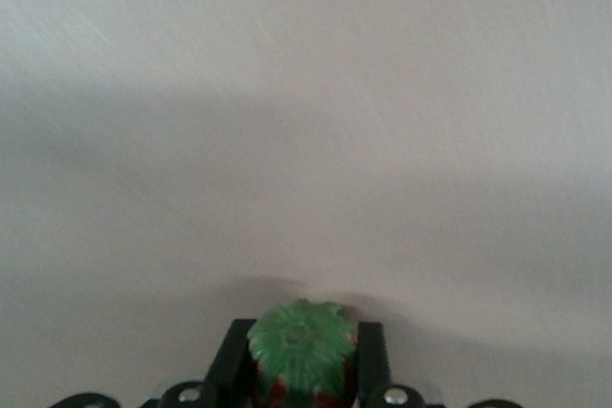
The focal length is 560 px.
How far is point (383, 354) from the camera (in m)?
0.141
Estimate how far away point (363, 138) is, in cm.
16.0
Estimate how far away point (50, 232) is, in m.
0.167
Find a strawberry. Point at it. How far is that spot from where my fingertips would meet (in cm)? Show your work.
Where the fingertips would meet: pixel (306, 374), depth ~ 16.4 cm
Strawberry: pixel (300, 381), depth ~ 12.8 cm
Ahead = object depth - fingertip depth = 12.8 - 16.4 = -3.6 cm
Right of the fingertips ~ 0.1 cm
Down from the fingertips ~ -1.2 cm
Distance = sqrt(ahead**2 + right**2 + down**2) = sqrt((-3.6)**2 + 0.1**2 + (-1.2)**2) = 3.8 cm
